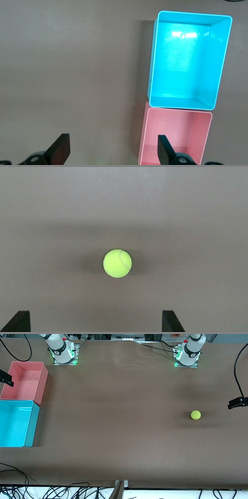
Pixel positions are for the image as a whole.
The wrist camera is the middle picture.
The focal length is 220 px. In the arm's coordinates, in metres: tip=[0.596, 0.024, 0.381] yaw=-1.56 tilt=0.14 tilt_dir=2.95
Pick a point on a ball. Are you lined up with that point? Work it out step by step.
Ball: pixel (118, 263)
Going straight down, the gripper lands at: (110, 222)
Error right in the image ~ 0.016 m
Error up in the image ~ -0.074 m
Image right, in the arm's axes = (cos(yaw), sin(yaw)) = (cos(-1.56), sin(-1.56)) = (0.011, -1.000)
Image up, in the arm's axes = (-sin(yaw), cos(yaw)) = (1.000, 0.011)
Move = error right * image right + error up * image up = 0.016 * (0.011, -1.000) + (-0.074) * (1.000, 0.011) = (-0.074, -0.017) m
New position = tip + move = (0.596, 0.024) + (-0.074, -0.017) = (0.522, 0.007) m
Length of the move = sqrt((-0.074)**2 + (-0.017)**2) = 0.076 m
Lined up (within 0.02 m)? 0.076 >= 0.02, so no
